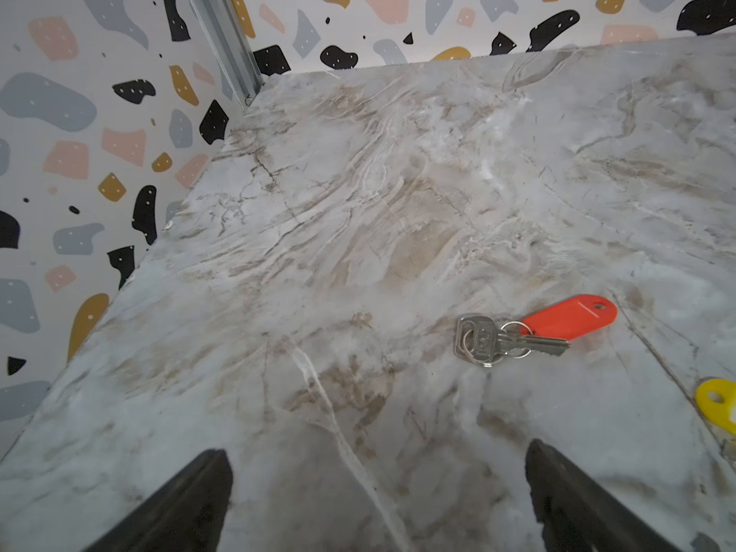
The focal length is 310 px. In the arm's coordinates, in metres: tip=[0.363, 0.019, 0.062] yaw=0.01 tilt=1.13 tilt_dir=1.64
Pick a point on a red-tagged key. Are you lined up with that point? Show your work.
Red-tagged key: pixel (581, 315)
Going straight down, the gripper lands at: (394, 487)
Gap right in the image: about 0.100 m
Gap up in the image: about 0.069 m
Image right, in the arm's axes = (cos(yaw), sin(yaw)) = (cos(0.01), sin(0.01)) = (1.000, 0.010)
Image up, in the arm's axes = (-sin(yaw), cos(yaw)) = (-0.010, 1.000)
Move = gap right * image right + gap up * image up = 0.100 * (1.000, 0.010) + 0.069 * (-0.010, 1.000) = (0.099, 0.070) m
Goal = tip + move = (0.363, 0.019) + (0.099, 0.070) = (0.462, 0.089) m
Distance to move = sqrt(0.099^2 + 0.070^2) = 0.121 m
Lined up (within 0.02 m)? 0.121 >= 0.02, so no
